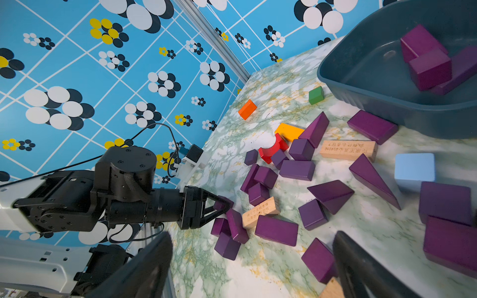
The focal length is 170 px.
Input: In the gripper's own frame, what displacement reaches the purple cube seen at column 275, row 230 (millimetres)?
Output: right 41, then down 130, then forward 109
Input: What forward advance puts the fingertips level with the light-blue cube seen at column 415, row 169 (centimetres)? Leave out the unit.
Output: 8.0
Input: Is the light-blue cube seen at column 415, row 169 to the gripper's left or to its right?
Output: right
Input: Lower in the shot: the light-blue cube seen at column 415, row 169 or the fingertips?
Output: the fingertips
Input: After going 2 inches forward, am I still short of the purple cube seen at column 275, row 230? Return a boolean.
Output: true
